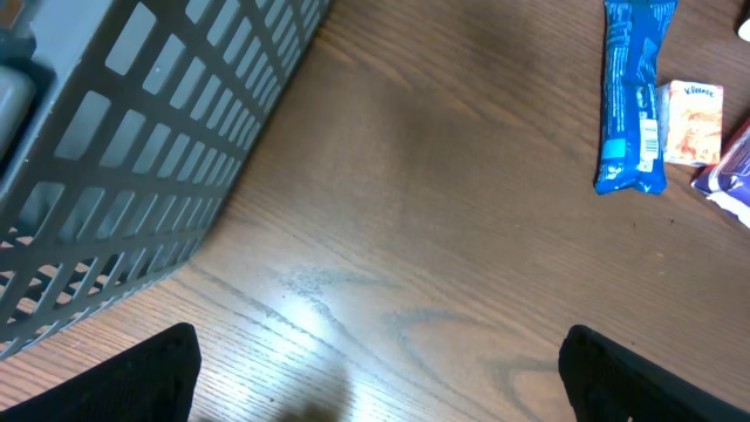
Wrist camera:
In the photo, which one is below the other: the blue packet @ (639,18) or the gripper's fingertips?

the gripper's fingertips

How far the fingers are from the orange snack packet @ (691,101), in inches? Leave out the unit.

16.3

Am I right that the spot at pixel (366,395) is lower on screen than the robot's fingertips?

yes

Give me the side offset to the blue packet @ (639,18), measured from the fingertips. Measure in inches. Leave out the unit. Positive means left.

-9.8

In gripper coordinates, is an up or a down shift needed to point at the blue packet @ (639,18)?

up

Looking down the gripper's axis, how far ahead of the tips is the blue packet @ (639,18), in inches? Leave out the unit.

13.1

